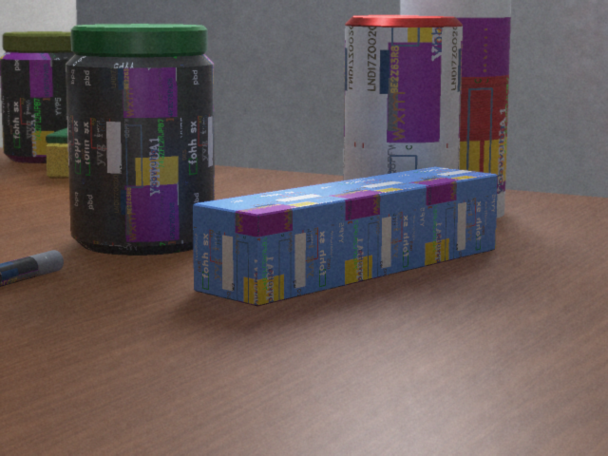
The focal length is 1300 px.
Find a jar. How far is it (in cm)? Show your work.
Location: (33, 91)
Endpoints: (37, 31), (37, 162)
Size in pixels = 162 − 31 = 131 px
Physical size ≈ 10.3 cm
Depth = focal length × physical size ÷ size in pixels = 1300 × 10.3 ÷ 131 = 102.2 cm
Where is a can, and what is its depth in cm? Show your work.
Location: (401, 94)
Endpoints: (344, 97), (460, 98)
Size in pixels = √((460 − 344)² + (98 − 97)²) = 116 px
Physical size ≈ 6.5 cm
Depth = focal length × physical size ÷ size in pixels = 1300 × 6.5 ÷ 116 = 72.8 cm
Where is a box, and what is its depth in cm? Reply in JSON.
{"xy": [340, 233], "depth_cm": 60.4}
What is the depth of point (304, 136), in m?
1.357
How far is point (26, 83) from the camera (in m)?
1.017
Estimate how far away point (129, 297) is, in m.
0.587
